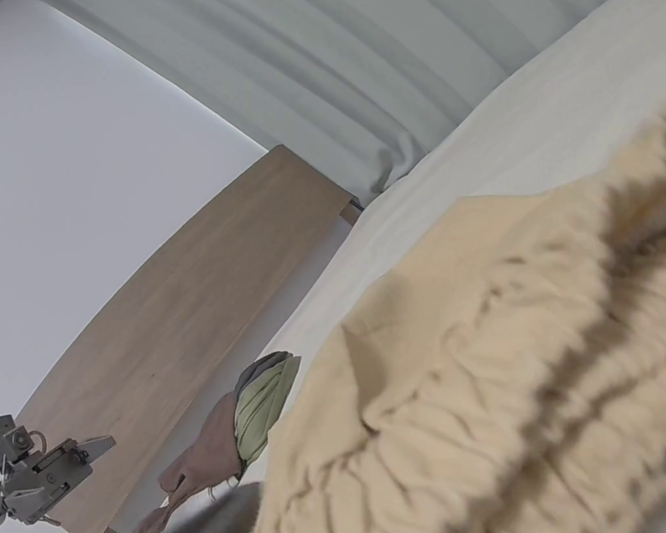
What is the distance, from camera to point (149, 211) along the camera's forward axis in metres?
1.149

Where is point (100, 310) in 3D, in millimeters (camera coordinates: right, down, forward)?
(-705, 113, 908)

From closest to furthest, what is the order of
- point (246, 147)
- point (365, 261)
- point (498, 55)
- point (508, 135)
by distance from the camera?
point (508, 135), point (365, 261), point (498, 55), point (246, 147)

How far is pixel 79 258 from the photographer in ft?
3.257

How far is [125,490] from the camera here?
0.712 m

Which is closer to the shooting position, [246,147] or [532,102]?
[532,102]

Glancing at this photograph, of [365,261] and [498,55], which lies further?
[498,55]

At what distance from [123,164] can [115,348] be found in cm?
71.7

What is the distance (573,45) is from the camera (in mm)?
466

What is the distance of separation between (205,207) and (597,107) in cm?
115.9

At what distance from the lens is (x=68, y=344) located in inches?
34.37

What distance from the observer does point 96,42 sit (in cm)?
135.4

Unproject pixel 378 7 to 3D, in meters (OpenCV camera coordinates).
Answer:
(0.115, -0.739, 0.843)

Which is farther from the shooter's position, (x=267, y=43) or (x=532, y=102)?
(x=267, y=43)

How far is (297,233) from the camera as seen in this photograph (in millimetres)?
1261

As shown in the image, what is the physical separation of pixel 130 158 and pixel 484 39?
1.265 metres

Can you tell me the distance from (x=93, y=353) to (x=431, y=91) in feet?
4.162

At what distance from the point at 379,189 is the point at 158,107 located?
1016 millimetres

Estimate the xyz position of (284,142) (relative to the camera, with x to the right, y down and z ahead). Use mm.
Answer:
(-198, -499, 1338)

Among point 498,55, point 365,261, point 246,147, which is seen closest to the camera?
point 365,261

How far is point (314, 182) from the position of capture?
1374 millimetres

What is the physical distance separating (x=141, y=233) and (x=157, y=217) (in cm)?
8.3

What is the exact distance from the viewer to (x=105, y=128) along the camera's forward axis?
1.209 metres
